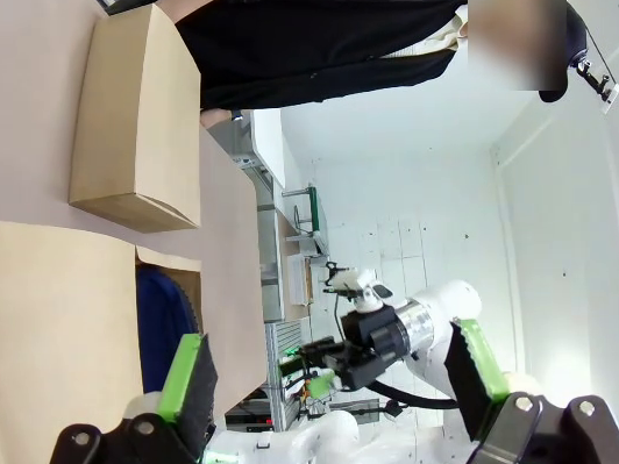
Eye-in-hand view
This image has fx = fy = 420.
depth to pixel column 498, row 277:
3.02m
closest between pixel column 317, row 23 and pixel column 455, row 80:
Pixel column 317, row 23
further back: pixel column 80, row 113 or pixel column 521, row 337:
Pixel column 521, row 337
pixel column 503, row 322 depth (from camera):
2.94m
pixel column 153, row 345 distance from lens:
0.43m
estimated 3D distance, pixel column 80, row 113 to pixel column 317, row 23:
0.50m
